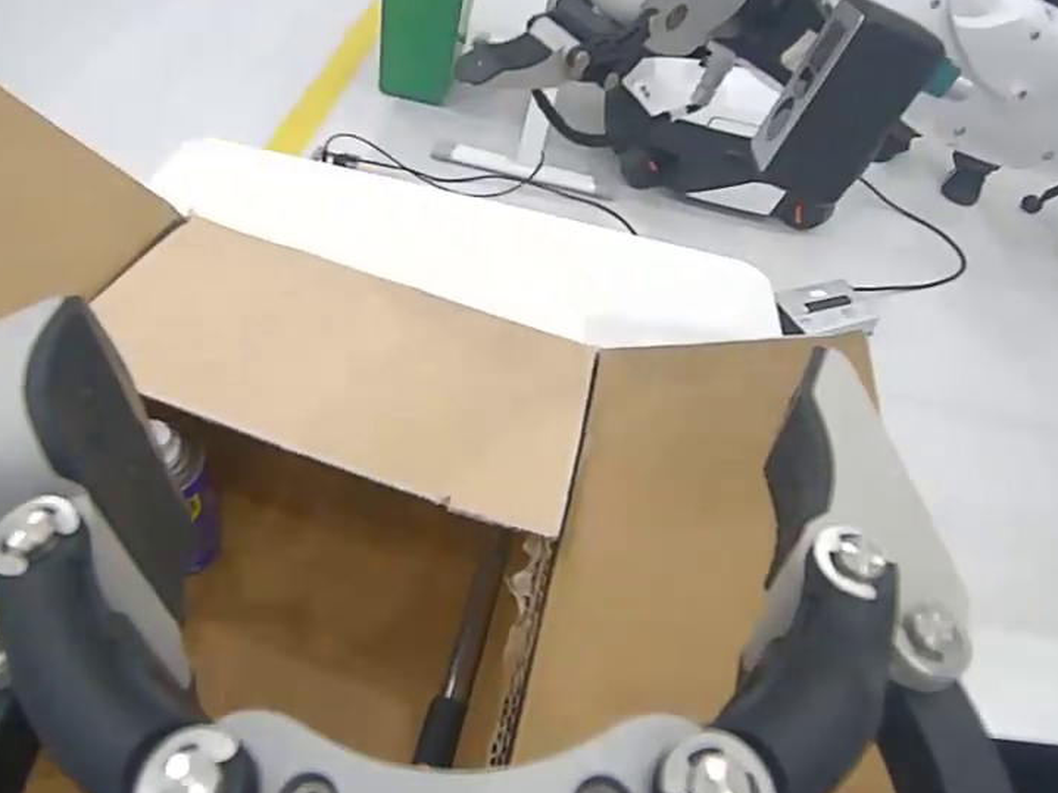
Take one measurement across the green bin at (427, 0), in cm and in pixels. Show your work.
Actual size ~ 22.6 cm
Edge pixels: (382, 0), (464, 1)
Size in pixels = sqrt((464 - 382)**2 + (1 - 0)**2) = 82 px
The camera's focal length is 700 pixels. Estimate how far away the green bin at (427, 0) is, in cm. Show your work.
Depth = focal length * actual size / size in pixels = 700 * 22.6 / 82 = 192.9 cm
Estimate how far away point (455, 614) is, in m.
0.399
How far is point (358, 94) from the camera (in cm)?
211.3
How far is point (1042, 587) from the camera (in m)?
1.246
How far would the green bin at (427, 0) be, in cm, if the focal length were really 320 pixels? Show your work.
Depth = focal length * actual size / size in pixels = 320 * 22.6 / 82 = 88.2 cm
